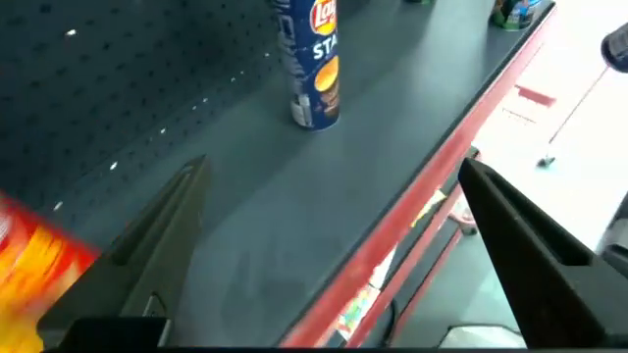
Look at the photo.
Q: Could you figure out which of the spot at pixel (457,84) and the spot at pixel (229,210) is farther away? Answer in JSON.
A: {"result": "spot at pixel (457,84)"}
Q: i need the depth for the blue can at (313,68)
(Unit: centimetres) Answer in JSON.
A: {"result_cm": 36.3}
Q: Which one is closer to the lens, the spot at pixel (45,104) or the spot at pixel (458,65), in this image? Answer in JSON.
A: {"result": "spot at pixel (45,104)"}
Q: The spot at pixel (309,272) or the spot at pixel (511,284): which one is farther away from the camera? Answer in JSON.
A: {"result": "spot at pixel (309,272)"}
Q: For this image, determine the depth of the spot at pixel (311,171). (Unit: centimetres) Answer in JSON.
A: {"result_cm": 41.8}
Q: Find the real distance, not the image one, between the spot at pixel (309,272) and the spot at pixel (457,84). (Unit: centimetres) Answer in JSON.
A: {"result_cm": 35.8}
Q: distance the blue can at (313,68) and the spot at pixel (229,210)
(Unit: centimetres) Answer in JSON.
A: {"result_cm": 19.7}
